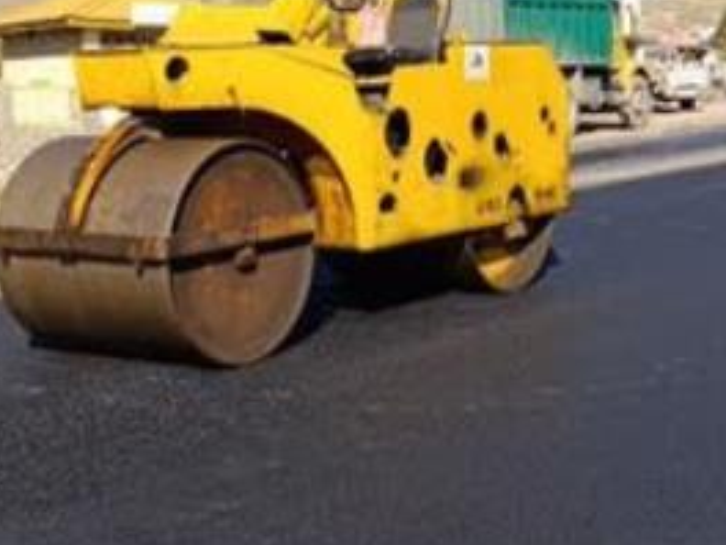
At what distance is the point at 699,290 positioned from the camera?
474 inches

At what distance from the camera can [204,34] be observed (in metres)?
10.4

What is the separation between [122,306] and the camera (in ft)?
31.4

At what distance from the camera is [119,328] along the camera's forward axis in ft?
31.8

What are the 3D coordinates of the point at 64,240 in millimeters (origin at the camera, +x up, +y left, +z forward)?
(163, 1492, 9697)

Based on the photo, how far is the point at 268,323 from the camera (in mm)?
9973

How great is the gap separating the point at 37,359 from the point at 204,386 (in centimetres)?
126

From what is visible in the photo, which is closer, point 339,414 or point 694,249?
point 339,414

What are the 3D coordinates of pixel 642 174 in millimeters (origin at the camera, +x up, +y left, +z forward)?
(1203, -3421, 22537)

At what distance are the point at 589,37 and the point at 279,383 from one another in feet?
90.2

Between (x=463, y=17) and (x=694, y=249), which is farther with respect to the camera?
(x=463, y=17)

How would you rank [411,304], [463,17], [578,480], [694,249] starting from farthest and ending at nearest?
[463,17], [694,249], [411,304], [578,480]

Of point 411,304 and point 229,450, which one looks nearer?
point 229,450

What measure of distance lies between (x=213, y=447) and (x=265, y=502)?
39.6 inches

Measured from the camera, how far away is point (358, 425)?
825cm

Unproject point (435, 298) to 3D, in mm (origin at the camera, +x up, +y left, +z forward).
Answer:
(-168, -472, 11983)

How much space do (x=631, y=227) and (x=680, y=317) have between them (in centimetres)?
518

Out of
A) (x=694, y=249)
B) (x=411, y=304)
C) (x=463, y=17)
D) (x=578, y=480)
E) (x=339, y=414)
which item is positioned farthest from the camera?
(x=463, y=17)

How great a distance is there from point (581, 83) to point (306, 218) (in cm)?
2651

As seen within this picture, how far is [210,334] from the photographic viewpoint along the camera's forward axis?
31.5 ft

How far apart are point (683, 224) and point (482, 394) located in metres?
7.77

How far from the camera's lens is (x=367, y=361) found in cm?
979

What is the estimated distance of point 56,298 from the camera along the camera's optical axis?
9.89m
